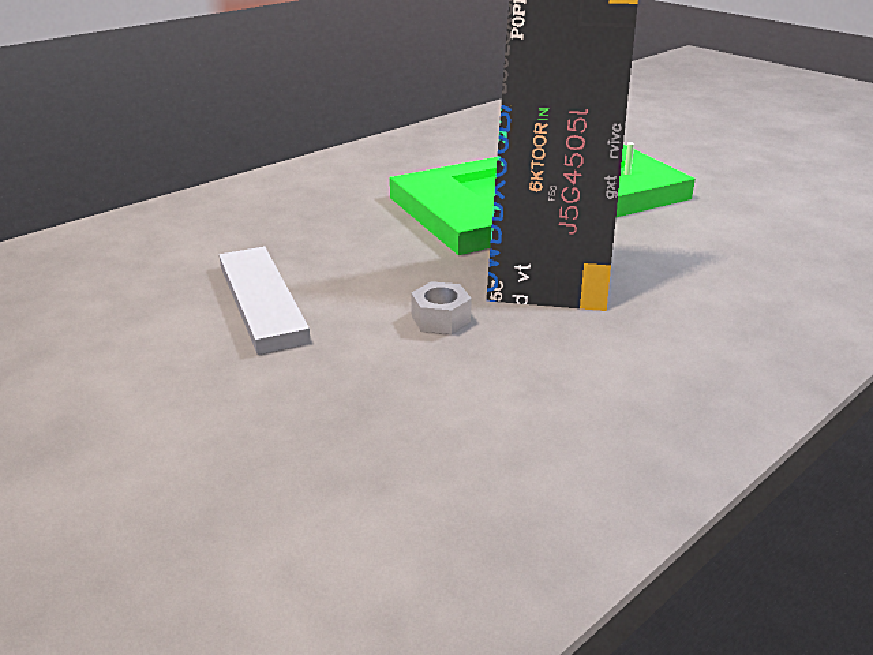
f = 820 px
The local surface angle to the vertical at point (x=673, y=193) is 0°.
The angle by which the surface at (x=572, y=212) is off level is 67°.
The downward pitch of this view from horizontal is 32°.
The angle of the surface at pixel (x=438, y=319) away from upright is 0°.
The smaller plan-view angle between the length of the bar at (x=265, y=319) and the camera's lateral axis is 67°.
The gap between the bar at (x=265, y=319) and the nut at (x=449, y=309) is 7 cm.
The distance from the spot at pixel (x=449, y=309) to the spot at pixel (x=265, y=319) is 11 cm.
